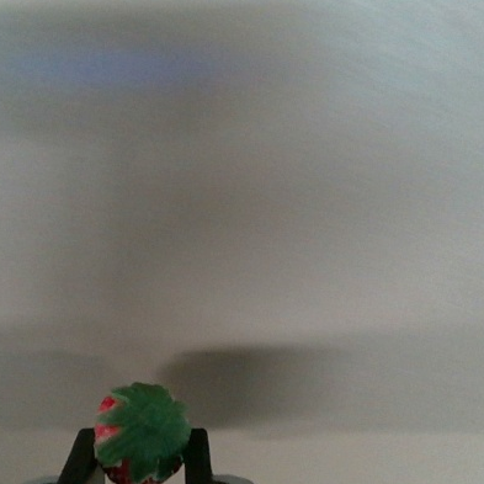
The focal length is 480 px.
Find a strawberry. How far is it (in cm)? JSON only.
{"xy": [142, 426], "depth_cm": 13.8}
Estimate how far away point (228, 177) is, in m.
0.138
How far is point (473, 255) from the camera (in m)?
0.140
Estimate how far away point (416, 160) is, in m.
0.130
